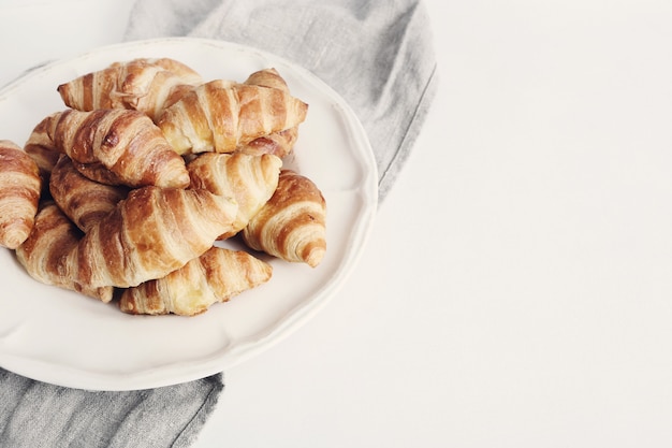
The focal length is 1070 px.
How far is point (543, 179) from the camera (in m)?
0.855
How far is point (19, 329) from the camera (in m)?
0.659
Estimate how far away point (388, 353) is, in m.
0.725
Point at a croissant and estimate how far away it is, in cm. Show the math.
Location: (151, 236)
Edges: (72, 266), (233, 202)
Size in the image = √((233 - 72)² + (266 - 202)²) = 173 px
True size ≈ 10.5 cm
Distance = focal length · true size / size in the image = 1070 · 10.5 / 173 = 64.9 cm
